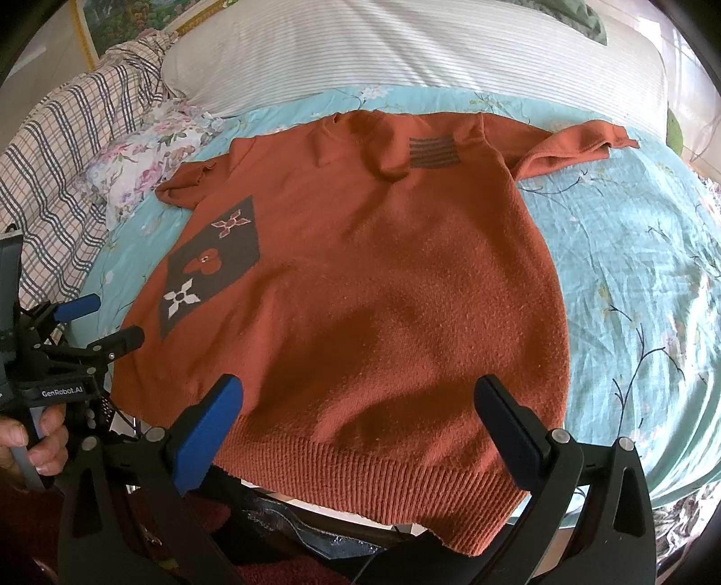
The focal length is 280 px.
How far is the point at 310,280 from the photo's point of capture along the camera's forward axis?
239 mm

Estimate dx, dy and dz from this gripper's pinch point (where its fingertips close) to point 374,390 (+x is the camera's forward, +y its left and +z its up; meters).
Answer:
(0.032, -0.009, -0.020)

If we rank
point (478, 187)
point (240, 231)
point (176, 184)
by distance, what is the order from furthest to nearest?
1. point (176, 184)
2. point (240, 231)
3. point (478, 187)

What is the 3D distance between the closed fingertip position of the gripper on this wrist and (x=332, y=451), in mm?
58

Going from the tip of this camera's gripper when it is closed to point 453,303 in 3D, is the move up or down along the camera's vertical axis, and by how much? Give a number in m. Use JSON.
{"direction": "up", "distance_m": 0.033}

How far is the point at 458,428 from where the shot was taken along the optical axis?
13.2cm

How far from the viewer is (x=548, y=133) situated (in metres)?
0.269

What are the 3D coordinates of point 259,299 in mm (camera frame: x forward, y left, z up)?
(239, 88, -2)

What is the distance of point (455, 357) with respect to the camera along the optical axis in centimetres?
16.1

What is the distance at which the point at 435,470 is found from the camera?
123mm

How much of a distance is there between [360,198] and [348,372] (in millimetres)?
218

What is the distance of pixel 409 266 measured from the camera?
0.216 m

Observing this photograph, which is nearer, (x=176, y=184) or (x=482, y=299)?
(x=482, y=299)

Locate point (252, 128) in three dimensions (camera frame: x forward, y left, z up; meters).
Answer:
(0.536, 0.249, 0.402)

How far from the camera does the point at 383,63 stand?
0.439m

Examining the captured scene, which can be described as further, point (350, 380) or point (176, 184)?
point (176, 184)

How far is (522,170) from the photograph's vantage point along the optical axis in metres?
0.243

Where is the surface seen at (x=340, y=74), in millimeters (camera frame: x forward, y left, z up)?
(482, 37, 510)

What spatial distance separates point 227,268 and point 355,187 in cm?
18.3

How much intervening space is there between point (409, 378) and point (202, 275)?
25.8 cm

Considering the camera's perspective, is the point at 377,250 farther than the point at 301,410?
Yes

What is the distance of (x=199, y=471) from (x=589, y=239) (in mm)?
321

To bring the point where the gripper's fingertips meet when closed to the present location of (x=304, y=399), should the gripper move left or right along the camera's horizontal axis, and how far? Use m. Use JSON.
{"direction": "left", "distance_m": 0.036}

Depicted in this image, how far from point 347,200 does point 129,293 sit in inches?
14.09

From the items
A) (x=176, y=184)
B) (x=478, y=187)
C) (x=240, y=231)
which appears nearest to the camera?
(x=478, y=187)

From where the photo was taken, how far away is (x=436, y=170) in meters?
0.302

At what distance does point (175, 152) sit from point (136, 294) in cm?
48.7
